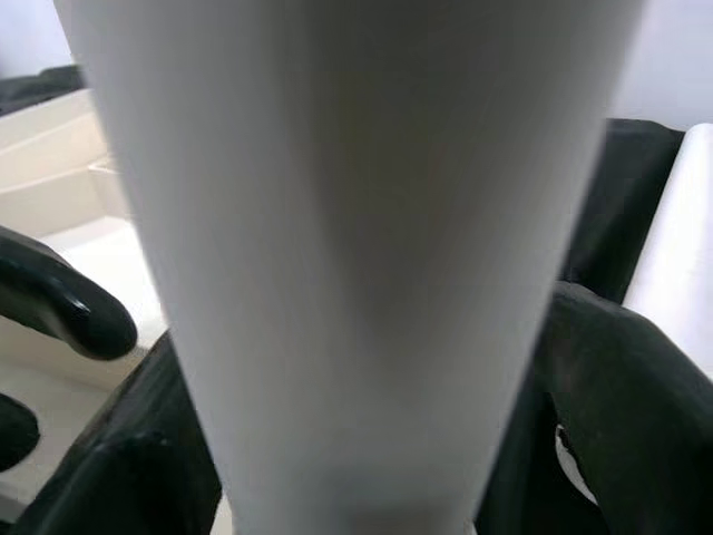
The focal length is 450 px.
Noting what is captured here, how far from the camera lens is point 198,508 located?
6.2 cm

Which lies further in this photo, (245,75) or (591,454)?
(591,454)

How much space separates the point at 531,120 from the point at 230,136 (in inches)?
1.23

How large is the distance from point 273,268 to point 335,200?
1.1 centimetres

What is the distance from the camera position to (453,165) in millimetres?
46

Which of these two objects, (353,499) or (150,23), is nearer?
(150,23)

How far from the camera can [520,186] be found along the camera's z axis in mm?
51

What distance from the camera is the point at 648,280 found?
0.185 meters

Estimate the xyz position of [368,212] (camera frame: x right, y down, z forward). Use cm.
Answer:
(0.1, -0.5, 4.6)

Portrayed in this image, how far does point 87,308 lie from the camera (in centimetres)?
11.3

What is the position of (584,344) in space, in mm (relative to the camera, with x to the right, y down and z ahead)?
(35, 13, 70)

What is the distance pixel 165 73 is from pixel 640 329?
0.070 meters

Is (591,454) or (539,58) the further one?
(591,454)

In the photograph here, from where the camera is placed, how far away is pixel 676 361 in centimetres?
6.2

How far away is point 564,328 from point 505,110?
0.139 feet

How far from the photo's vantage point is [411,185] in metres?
0.045

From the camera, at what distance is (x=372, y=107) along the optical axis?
0.138 ft

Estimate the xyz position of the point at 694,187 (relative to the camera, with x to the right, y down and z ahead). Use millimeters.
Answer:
(196, -44, 263)

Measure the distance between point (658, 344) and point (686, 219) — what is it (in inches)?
8.16

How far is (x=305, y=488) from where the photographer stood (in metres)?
0.060
